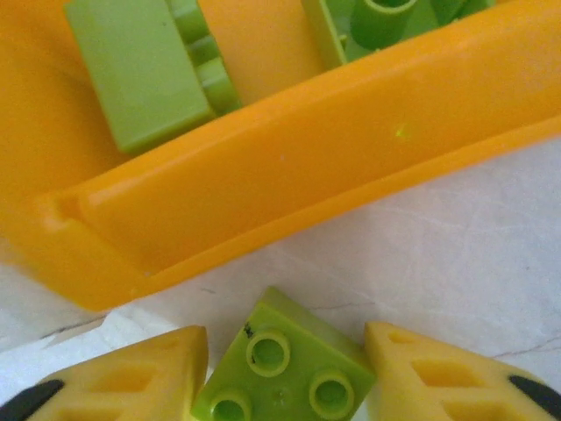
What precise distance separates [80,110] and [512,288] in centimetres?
11.2

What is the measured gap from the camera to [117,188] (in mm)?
52

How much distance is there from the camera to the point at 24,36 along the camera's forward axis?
0.208 feet

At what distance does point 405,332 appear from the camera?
3.21 inches

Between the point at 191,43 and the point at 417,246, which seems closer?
the point at 191,43

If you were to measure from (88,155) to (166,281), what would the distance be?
0.029 m

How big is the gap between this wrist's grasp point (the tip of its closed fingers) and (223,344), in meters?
0.018

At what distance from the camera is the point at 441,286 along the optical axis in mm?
92

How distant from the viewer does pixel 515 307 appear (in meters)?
0.090

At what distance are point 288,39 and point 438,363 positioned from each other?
0.087 m

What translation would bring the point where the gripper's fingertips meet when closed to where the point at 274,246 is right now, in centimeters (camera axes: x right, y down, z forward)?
(-0.2, -2.5, 0.5)

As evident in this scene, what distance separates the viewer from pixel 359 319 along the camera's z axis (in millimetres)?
94

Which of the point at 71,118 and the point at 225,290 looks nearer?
the point at 71,118

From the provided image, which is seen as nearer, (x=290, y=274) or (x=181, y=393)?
(x=181, y=393)

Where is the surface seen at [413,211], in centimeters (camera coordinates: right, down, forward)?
(3.7, 0.0, 9.3)

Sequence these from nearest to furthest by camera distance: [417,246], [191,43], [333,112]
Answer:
1. [333,112]
2. [191,43]
3. [417,246]

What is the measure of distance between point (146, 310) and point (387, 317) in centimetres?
6.9

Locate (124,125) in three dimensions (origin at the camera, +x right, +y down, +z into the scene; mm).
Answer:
(-29, -16, 64)

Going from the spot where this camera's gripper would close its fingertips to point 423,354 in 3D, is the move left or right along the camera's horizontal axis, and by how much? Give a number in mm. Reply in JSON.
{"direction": "right", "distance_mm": 29}

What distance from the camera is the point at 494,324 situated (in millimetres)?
90

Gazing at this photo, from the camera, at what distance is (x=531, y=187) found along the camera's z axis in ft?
0.296

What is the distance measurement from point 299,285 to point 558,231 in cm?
7.0

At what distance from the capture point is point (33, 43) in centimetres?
6.5

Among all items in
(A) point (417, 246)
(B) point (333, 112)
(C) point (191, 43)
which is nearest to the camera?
(B) point (333, 112)

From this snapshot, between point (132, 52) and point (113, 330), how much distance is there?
79mm

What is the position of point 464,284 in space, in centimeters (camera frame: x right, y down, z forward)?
(5.0, 2.0, 9.2)
